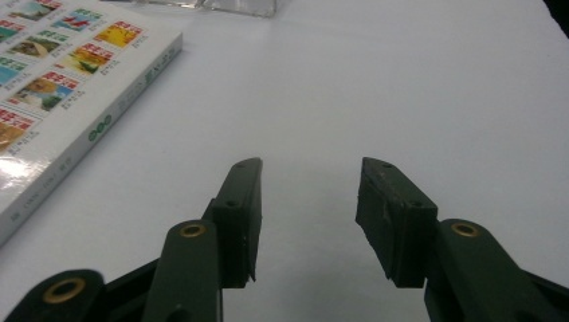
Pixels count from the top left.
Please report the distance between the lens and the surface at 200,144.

176 millimetres, roughly.

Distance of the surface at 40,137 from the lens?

Close to 159 millimetres.

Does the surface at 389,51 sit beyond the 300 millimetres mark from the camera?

No.

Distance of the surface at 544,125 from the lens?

It's roughly 180 millimetres from the lens.

